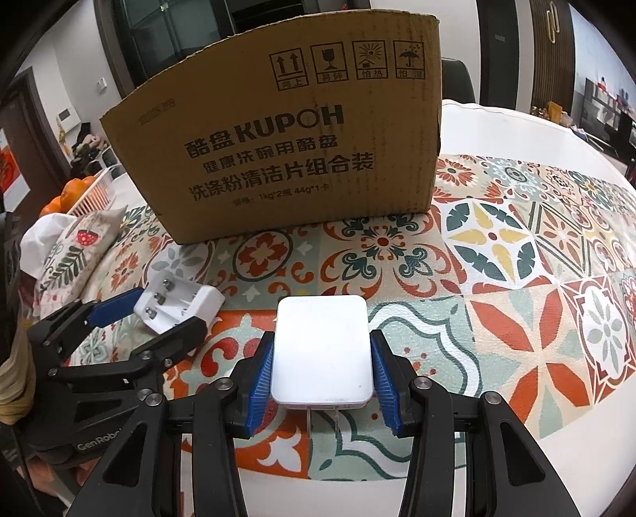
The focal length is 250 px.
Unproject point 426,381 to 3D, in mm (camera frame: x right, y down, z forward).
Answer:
(37, 38, 75)

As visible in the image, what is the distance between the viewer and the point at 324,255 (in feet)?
0.559

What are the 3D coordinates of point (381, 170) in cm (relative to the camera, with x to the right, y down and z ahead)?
(3.9, -6.8, 14.8)

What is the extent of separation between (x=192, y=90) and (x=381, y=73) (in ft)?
0.342

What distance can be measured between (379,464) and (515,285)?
13.8 cm

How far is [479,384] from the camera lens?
0.326 ft

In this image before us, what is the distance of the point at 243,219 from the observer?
7.23 inches

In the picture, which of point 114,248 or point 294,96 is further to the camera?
point 114,248

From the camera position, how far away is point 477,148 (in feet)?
0.795

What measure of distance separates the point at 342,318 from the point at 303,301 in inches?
0.83

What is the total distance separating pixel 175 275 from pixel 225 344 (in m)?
0.083

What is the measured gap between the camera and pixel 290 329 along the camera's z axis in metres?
0.109

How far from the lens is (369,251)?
0.165 metres

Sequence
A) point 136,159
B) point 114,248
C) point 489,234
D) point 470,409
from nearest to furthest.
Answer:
point 470,409, point 136,159, point 489,234, point 114,248

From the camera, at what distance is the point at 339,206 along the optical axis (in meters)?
0.175

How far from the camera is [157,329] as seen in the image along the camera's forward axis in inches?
5.75

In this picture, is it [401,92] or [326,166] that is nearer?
[401,92]
